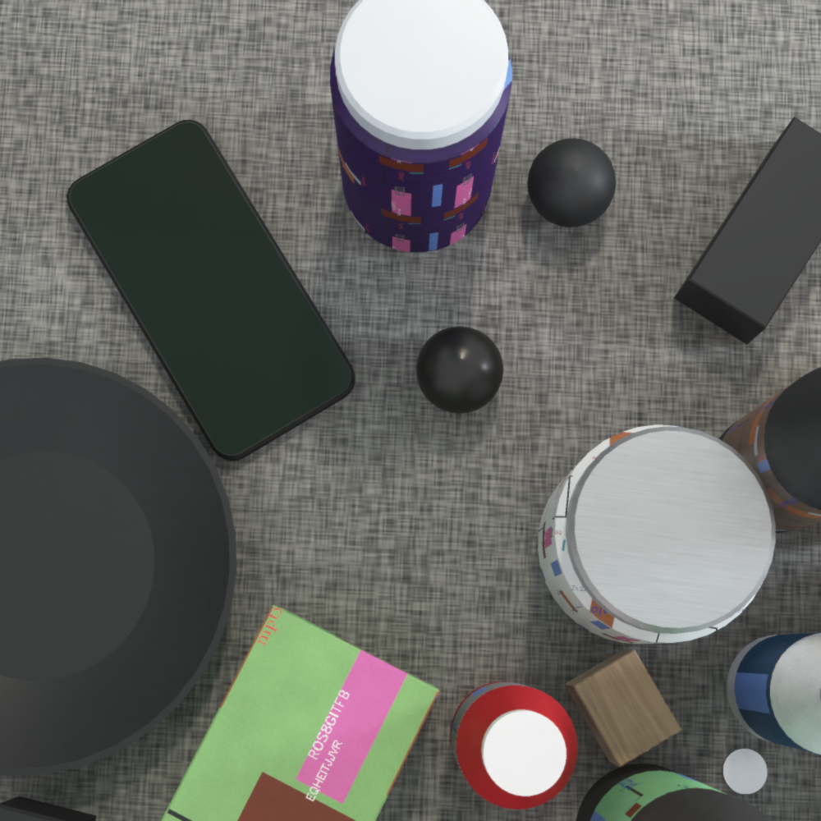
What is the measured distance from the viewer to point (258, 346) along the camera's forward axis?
652 millimetres

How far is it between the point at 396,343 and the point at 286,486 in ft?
0.270

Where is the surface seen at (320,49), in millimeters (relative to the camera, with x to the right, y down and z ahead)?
(-43, -171, 684)

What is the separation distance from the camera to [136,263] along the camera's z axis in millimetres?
658

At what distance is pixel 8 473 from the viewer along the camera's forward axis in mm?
646

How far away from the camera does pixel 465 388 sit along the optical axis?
622mm

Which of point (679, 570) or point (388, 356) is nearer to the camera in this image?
point (679, 570)

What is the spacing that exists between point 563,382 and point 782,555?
0.408 ft

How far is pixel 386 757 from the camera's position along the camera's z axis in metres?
0.565

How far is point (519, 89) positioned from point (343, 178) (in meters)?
0.108

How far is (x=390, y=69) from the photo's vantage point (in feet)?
1.725

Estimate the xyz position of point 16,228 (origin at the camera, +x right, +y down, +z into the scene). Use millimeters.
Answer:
(-182, -84, 669)

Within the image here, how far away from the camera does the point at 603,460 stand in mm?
554

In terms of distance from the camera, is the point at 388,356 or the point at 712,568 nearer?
the point at 712,568

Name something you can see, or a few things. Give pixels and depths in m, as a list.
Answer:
- coin [745, 771]: 0.629 m
- jar [657, 536]: 0.550 m

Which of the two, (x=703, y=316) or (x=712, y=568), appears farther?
(x=703, y=316)

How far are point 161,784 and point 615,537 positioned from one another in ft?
0.762

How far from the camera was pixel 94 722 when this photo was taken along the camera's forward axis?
0.616 m
